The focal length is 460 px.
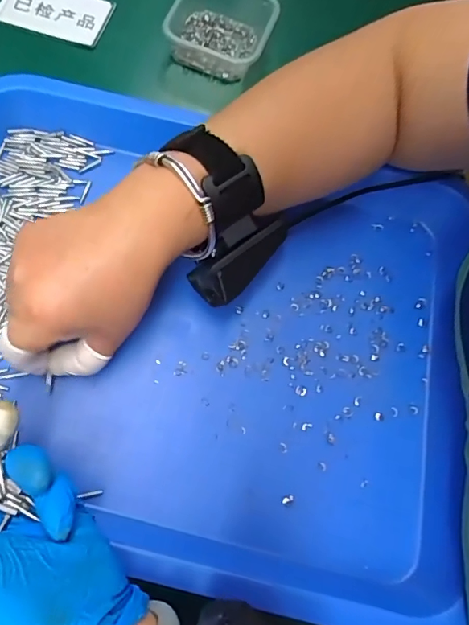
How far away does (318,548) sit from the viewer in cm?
28.4

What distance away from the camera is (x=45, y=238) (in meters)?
0.236

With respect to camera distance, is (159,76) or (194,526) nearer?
(194,526)

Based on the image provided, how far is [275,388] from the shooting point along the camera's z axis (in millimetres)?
311

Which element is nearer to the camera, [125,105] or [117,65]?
[125,105]

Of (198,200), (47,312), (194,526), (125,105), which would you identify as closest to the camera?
(47,312)

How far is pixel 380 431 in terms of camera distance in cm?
31.9

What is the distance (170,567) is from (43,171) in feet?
0.911

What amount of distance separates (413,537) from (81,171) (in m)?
0.329

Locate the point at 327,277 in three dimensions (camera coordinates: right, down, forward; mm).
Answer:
(61, -23, 347)

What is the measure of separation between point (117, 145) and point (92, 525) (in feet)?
0.888

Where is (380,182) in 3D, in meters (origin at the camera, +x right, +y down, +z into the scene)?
(0.098, -0.090, 0.351)

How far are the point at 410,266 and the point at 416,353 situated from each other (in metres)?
0.067

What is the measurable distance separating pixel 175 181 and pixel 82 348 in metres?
0.108

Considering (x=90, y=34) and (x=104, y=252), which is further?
(x=90, y=34)

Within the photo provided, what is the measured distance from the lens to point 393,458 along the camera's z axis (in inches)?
12.34

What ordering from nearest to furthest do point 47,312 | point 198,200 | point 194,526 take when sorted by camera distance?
point 47,312
point 198,200
point 194,526

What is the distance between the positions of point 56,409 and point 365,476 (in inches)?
7.82

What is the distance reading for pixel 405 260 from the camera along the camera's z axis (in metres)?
0.370

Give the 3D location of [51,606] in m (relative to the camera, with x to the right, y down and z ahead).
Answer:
(-0.069, 0.109, 0.159)

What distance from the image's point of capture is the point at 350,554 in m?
0.287

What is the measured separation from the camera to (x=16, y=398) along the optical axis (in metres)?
0.274

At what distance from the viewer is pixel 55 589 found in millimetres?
164
